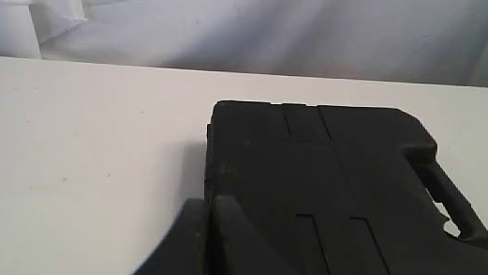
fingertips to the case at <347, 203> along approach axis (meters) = 0.204
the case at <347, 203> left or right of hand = right
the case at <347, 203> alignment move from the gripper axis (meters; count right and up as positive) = 0.105, -0.104
